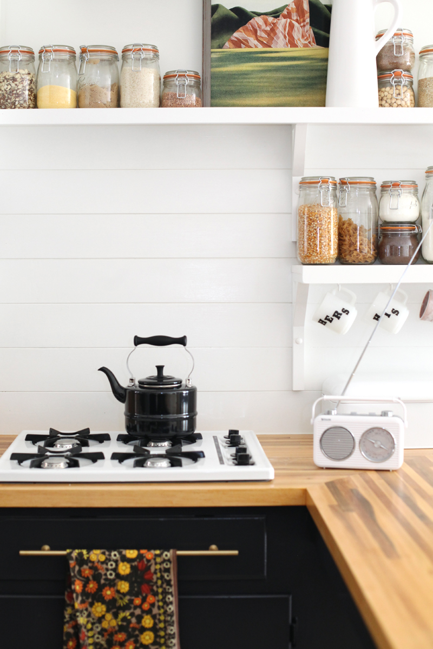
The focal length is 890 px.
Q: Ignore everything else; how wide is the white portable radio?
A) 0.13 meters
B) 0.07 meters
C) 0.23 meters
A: C
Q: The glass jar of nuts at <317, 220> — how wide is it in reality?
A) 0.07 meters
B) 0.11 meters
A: B
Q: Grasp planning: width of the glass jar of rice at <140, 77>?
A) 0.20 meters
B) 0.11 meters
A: B
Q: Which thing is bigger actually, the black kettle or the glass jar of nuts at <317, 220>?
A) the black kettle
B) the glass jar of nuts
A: A
